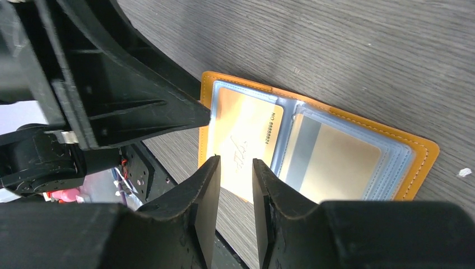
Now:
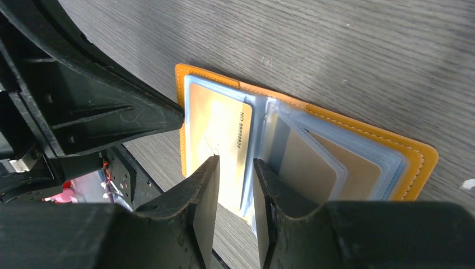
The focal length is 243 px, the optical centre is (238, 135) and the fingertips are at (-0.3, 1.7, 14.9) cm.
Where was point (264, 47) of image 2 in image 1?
[296, 59]
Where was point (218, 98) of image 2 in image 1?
[248, 101]
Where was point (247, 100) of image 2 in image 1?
[279, 102]
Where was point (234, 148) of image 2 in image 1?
[262, 144]
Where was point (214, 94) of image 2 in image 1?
[244, 97]
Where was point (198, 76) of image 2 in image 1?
[227, 82]
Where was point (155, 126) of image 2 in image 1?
[185, 122]
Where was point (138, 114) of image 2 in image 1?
[170, 109]
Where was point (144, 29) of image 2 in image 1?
[182, 39]
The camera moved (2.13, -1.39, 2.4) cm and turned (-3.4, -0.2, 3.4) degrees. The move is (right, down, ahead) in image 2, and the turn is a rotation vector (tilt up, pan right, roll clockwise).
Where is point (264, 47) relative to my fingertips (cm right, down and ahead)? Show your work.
In image 1: (296, 59)
Lens distortion: small
Corrected for the turn = (296, 59) rotated by (3.4, 0.2, -3.4) degrees = (293, 39)
Parallax in x = 293 − 264 = 29 px
Pixels from centre = 293 − 238 = 55 px
Depth = (focal length × move right − pixels from centre × move ahead) / parallax = (243 × 2.13 − 55 × 2.4) / 29 = (517.59 − 132) / 29 = 385.59 / 29 = 13.3 cm
Right of the camera = (x − centre x) × depth / focal length = (264 − 238) × 13.3 / 243 = 1.4 cm
Down from the camera = (y − centre y) × depth / focal length = (47 − 135) × 13.3 / 243 = -4.8 cm
Offset = (right, down, depth) − fingertips = (1.4, -4.8, 13.3) − (-0.3, 1.7, 14.9) = (1.7, -6.5, -1.6) cm
Would closing now pinch that exact spot? no
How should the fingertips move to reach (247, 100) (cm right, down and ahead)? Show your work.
In image 1: (279, 102)
Lens distortion: small
Corrected for the turn = (279, 102) rotated by (3.4, 0.2, -3.4) degrees = (278, 85)
Parallax in x = 278 − 247 = 31 px
Pixels from centre = 278 − 238 = 40 px
Depth = (focal length × move right − pixels from centre × move ahead) / parallax = (243 × 2.13 − 40 × 2.4) / 31 = (517.59 − 96) / 31 = 421.59 / 31 = 13.6 cm
Right of the camera = (x − centre x) × depth / focal length = (247 − 238) × 13.6 / 243 = 0.5 cm
Down from the camera = (y − centre y) × depth / focal length = (100 − 135) × 13.6 / 243 = -2.0 cm
Offset = (right, down, depth) − fingertips = (0.5, -2.0, 13.6) − (-0.3, 1.7, 14.9) = (0.8, -3.7, -1.3) cm
Would closing now pinch that exact spot? no
